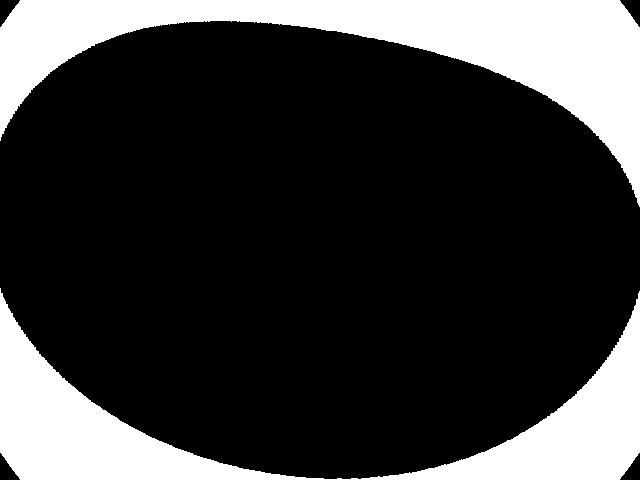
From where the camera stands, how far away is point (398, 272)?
0.085 metres

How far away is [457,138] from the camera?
0.025 metres

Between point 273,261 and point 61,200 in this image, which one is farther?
point 273,261

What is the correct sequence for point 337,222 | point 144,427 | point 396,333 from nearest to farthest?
1. point 144,427
2. point 396,333
3. point 337,222

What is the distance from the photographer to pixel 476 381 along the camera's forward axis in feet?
0.093

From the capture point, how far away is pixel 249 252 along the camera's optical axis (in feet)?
0.295

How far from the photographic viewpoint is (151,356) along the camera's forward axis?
0.104ft

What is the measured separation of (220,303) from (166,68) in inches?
2.76

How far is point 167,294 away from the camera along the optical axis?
60 mm

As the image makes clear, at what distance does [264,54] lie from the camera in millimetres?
17

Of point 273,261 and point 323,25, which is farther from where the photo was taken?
point 273,261

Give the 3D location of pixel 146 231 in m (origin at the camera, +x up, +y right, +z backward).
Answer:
(0.003, -0.054, -0.058)

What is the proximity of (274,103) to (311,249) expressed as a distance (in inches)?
2.86

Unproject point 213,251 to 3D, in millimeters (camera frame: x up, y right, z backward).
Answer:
(-4, -40, -81)

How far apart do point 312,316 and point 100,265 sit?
68 mm

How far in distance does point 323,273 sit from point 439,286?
0.046m

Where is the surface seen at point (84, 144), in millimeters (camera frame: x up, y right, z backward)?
(15, -37, -20)

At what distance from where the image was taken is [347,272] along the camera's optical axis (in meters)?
0.095

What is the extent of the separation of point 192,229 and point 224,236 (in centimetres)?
1.3

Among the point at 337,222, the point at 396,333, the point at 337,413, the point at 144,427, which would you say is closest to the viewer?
the point at 144,427

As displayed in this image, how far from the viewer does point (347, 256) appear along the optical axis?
95 mm
